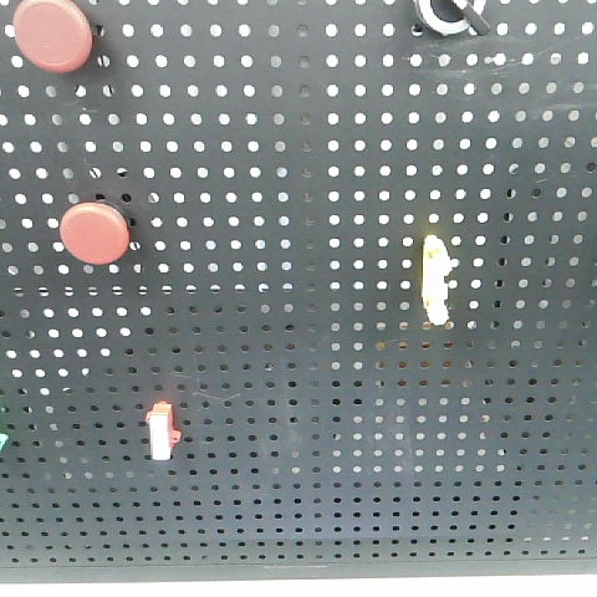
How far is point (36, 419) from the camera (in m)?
0.449
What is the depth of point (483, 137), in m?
0.366
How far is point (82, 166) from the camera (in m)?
0.367
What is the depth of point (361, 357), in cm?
43.4
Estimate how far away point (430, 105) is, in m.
0.358
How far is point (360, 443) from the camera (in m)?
0.464
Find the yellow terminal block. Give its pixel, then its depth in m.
(434, 290), 0.367 m
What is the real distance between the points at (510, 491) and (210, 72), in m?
0.379
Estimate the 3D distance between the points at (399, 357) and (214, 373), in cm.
13.2
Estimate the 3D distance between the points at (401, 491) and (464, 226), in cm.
22.4
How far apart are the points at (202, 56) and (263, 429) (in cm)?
26.1
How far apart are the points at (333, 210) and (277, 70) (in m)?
0.089
